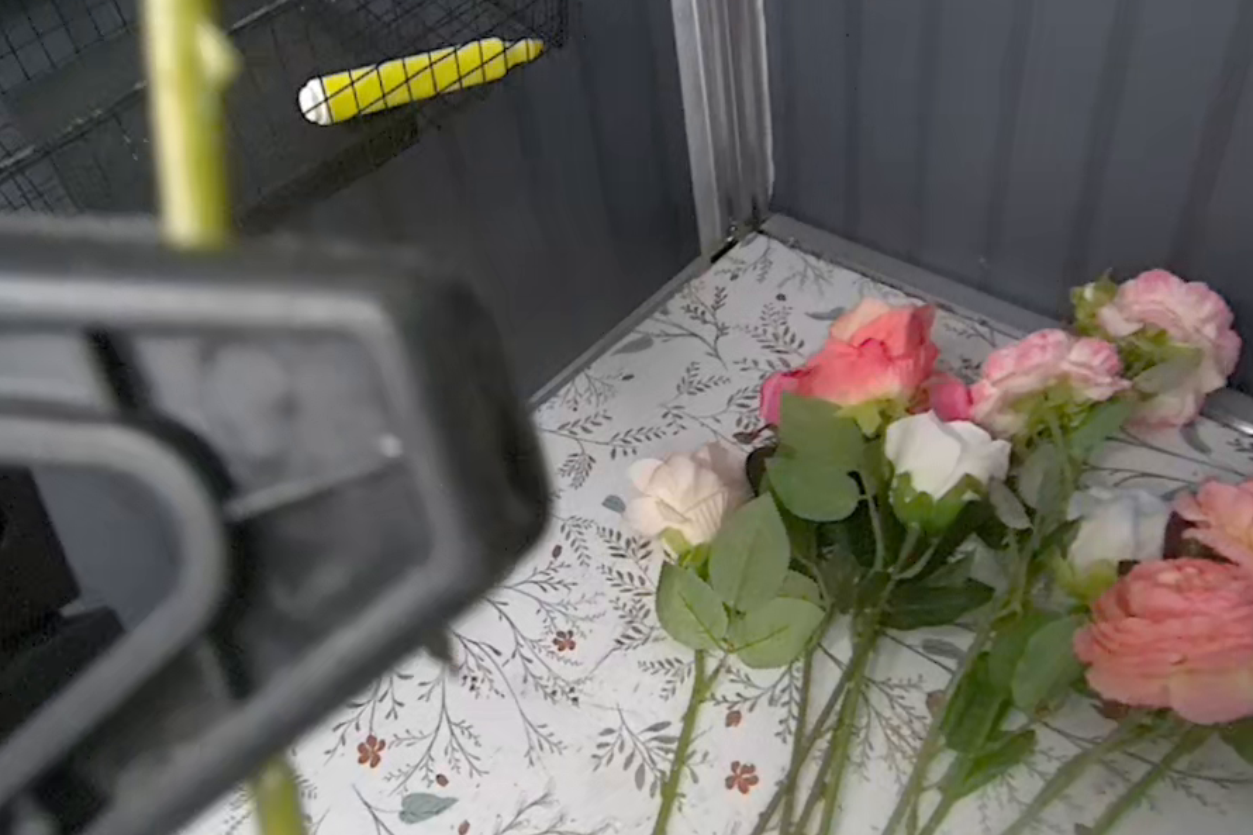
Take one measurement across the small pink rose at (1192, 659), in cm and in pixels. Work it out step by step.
True size ≈ 6.1 cm
Edge pixels: (1178, 714), (1217, 564)
Size in the image = √((1217 - 1178)² + (714 - 564)²) = 155 px
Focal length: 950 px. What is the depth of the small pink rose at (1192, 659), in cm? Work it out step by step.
Depth = focal length · true size / size in the image = 950 · 6.1 / 155 = 37.4 cm
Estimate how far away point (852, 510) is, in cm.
51.3
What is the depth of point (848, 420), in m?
0.539
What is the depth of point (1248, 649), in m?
0.373
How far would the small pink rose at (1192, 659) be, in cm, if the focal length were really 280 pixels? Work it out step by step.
Depth = focal length · true size / size in the image = 280 · 6.1 / 155 = 11.0 cm
